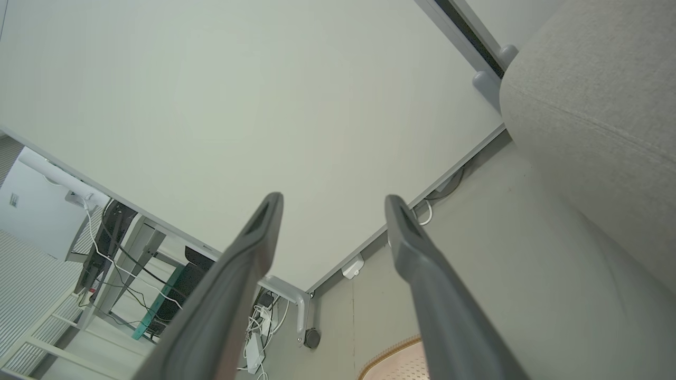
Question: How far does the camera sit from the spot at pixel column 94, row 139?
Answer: About 71.4 cm.

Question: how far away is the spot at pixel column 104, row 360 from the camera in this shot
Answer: It's roughly 212.2 cm from the lens.

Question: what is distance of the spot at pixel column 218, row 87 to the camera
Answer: It's roughly 64.7 cm from the lens.

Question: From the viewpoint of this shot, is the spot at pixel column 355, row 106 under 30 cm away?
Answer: no

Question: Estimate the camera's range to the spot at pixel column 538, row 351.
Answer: 42.3 cm or so.

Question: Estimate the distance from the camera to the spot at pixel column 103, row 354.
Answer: The depth is 213.9 cm.

